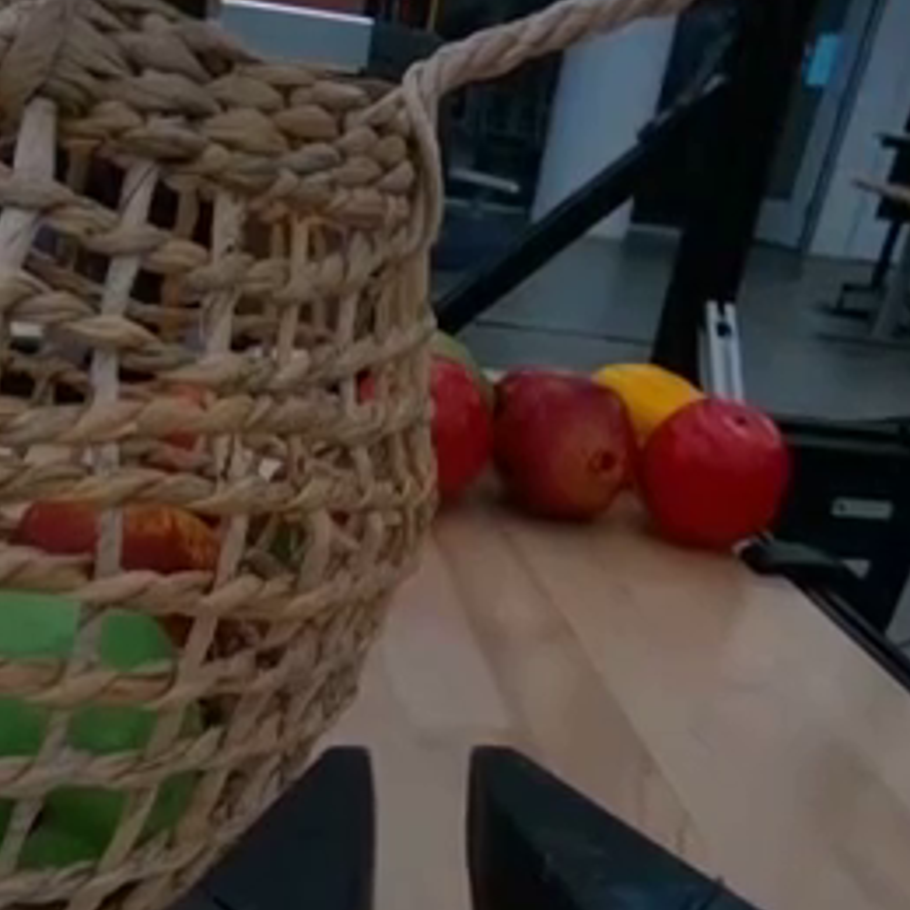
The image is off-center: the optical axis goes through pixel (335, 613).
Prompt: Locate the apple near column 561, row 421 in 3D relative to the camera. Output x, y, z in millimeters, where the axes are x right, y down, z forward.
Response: (126, -107, 630)

